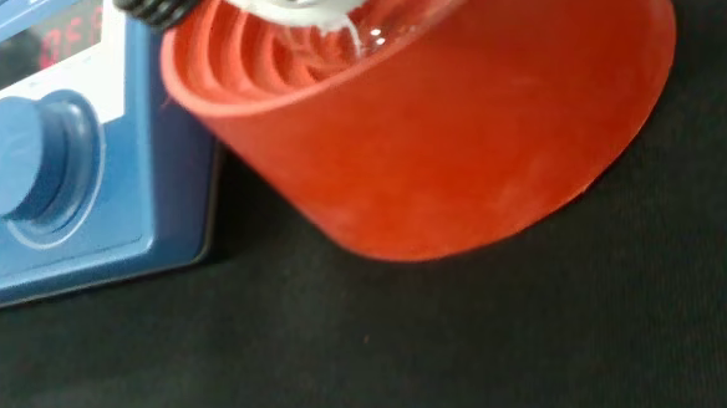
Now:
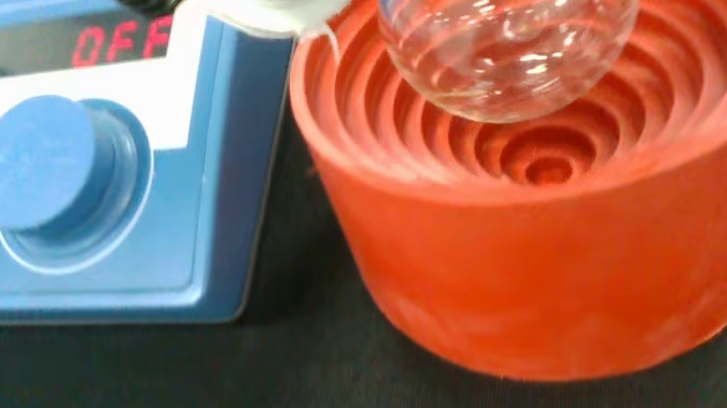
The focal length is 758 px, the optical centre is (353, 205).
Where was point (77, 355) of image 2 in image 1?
[98, 313]
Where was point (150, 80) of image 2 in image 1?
[93, 64]
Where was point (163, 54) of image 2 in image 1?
[99, 38]
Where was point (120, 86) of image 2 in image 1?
[75, 75]
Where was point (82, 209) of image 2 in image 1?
[49, 188]
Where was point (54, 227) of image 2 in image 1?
[31, 207]
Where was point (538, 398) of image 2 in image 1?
[448, 276]
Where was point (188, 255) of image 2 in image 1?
[139, 209]
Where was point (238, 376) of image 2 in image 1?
[213, 306]
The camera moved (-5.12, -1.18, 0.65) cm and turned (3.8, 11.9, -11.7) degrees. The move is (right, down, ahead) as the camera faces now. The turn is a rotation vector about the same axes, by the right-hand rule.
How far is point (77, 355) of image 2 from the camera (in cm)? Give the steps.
Same point in image 1: (98, 313)
Lens distortion: small
Corrected for the turn = (98, 313) rotated by (-3.8, -11.9, 11.7) degrees = (-121, 301)
Shift in x = -121 - 77 = -198 px
Pixels from centre = -121 - 353 = -474 px
Depth = (focal length * move right - pixels from centre * move ahead) / shift = (758 * (-5.12) - (-474) * 0.65) / (-198) = (-3880.96 - (-308.1)) / (-198) = -3572.86 / (-198) = 18.0 cm
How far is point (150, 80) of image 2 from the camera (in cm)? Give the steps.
Same point in image 1: (93, 64)
Lens distortion: small
Corrected for the turn = (93, 64) rotated by (-3.8, -11.9, 11.7) degrees = (-60, 34)
Shift in x = -60 - 150 = -210 px
Pixels from centre = -60 - 353 = -413 px
Depth = (focal length * move right - pixels from centre * move ahead) / shift = (758 * (-5.12) - (-413) * 0.65) / (-210) = (-3880.96 - (-268.45)) / (-210) = -3612.51 / (-210) = 17.2 cm
